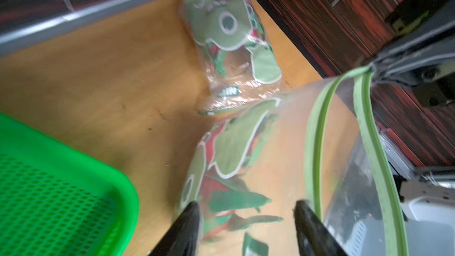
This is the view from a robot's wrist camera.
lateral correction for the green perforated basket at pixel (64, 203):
left
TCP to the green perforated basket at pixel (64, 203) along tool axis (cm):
12.1
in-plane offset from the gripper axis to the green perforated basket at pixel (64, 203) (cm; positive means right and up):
-28.4, -15.8
